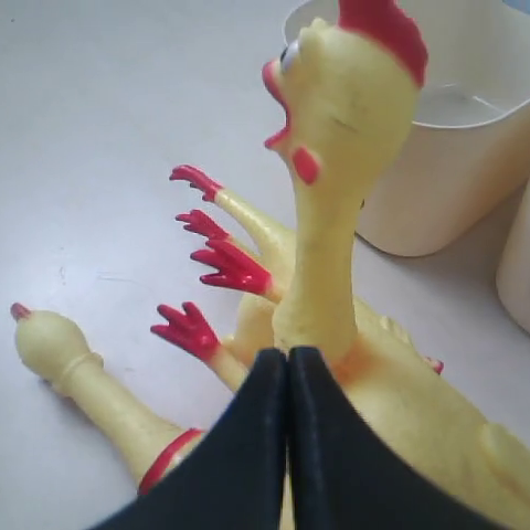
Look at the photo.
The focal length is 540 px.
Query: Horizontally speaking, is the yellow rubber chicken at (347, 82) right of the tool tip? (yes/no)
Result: Yes.
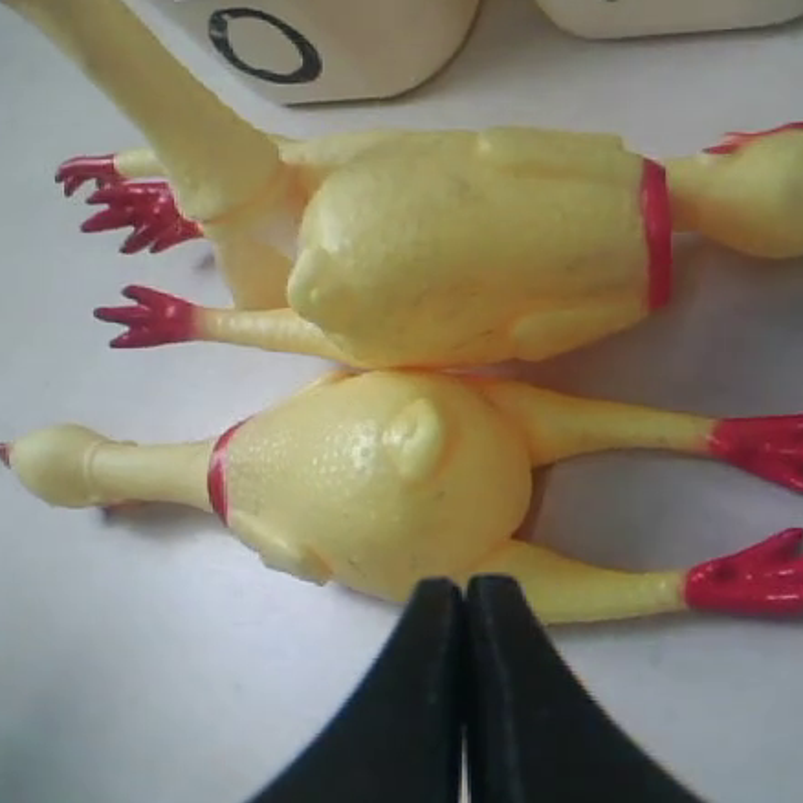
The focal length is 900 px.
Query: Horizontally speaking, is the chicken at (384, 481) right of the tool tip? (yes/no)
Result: No.
